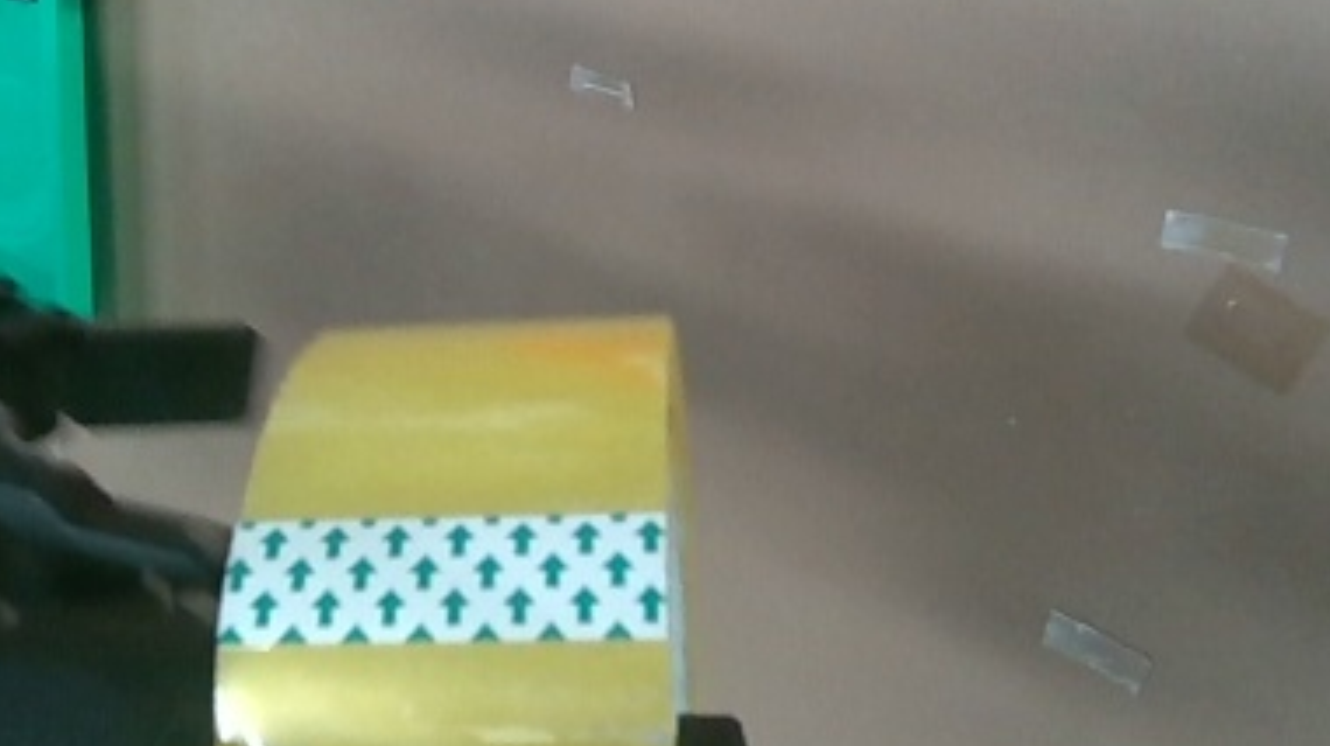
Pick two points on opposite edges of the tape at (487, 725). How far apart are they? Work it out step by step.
Physical span ≈ 5.0 cm
Endpoints: (220, 730), (675, 723)
Span in pixels = √((675 − 220)² + (730 − 723)²) = 455 px
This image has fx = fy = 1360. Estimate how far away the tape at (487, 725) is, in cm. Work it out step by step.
Distance = focal length × physical span ÷ span in pixels = 1360 × 5.0 ÷ 455 = 14.9 cm
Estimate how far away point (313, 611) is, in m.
0.150
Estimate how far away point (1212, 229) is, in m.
0.359
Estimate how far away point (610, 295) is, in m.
0.497
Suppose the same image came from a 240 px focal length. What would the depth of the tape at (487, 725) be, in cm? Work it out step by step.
Distance = focal length × physical span ÷ span in pixels = 240 × 5.0 ÷ 455 = 2.6 cm
